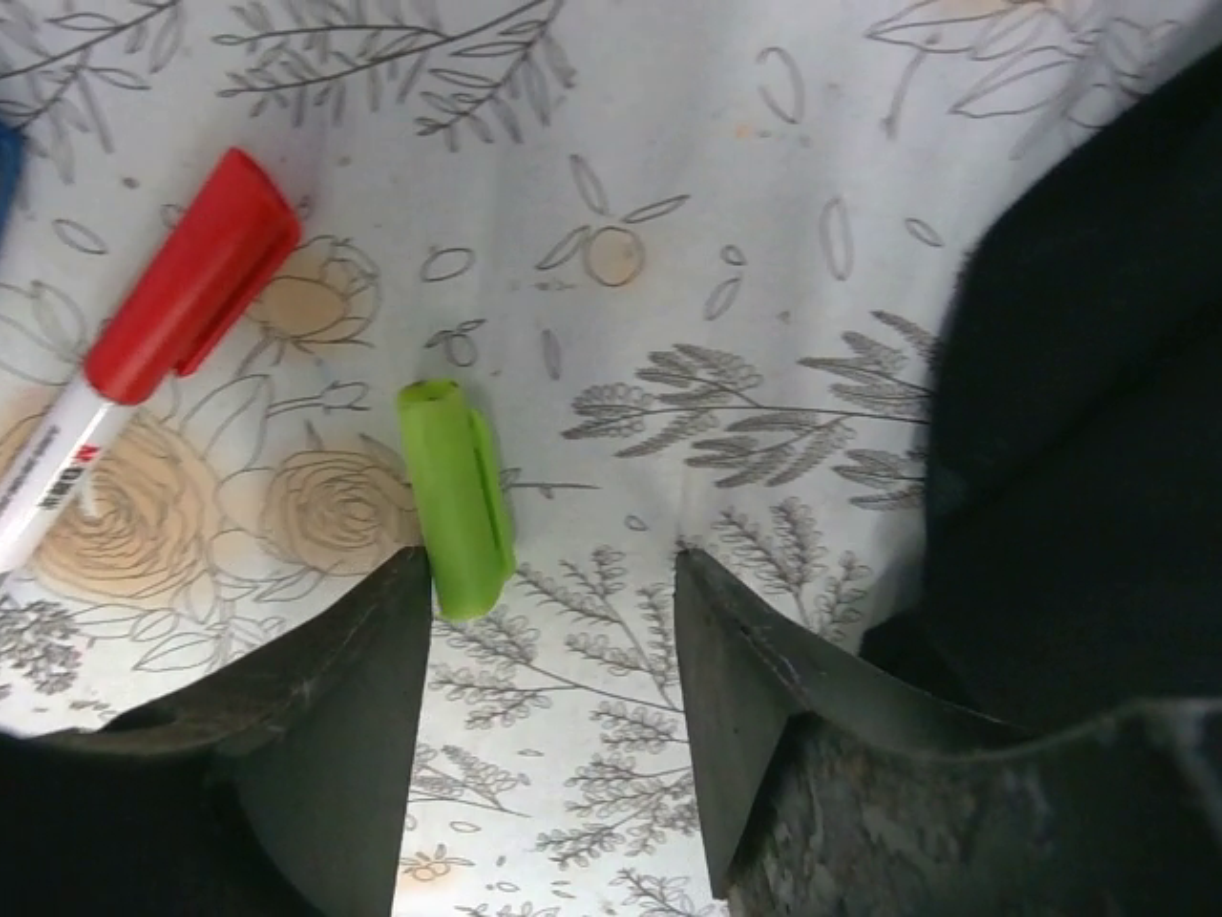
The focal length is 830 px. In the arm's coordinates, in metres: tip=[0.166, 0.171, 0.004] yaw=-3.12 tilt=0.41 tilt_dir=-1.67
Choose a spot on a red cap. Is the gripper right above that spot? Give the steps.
Red cap: pixel (237, 230)
Where the gripper would land: (551, 553)
Error right in the picture ≈ -0.043 m
Error up in the picture ≈ 0.062 m
Picture right, in the arm's axes = (cos(yaw), sin(yaw)) = (cos(-3.12), sin(-3.12)) = (-1.000, -0.022)
Picture up, in the arm's axes = (-sin(yaw), cos(yaw)) = (0.022, -1.000)
Move = error right × picture right + error up × picture up = -0.043 × (-1.000, -0.022) + 0.062 × (0.022, -1.000) = (0.044, -0.061) m
Goal = tip + move = (0.166, 0.171) + (0.044, -0.061) = (0.210, 0.110) m
Length of the move = √(0.044² + (-0.061)²) = 0.075 m
Lined up (within 0.02 m)? 0.075 ≥ 0.02, so no
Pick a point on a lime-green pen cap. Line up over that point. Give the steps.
Lime-green pen cap: pixel (451, 459)
Where the gripper would land: (551, 553)
Error right in the picture ≈ -0.015 m
Error up in the picture ≈ 0.024 m
Picture right, in the arm's axes = (cos(yaw), sin(yaw)) = (cos(-3.12), sin(-3.12)) = (-1.000, -0.022)
Picture up, in the arm's axes = (-sin(yaw), cos(yaw)) = (0.022, -1.000)
Move = error right × picture right + error up × picture up = -0.015 × (-1.000, -0.022) + 0.024 × (0.022, -1.000) = (0.016, -0.024) m
Goal = tip + move = (0.166, 0.171) + (0.016, -0.024) = (0.182, 0.147) m
Length of the move = √(0.016² + (-0.024)²) = 0.029 m
Already lined up (within 0.02 m)? 0.029 ≥ 0.02, so no
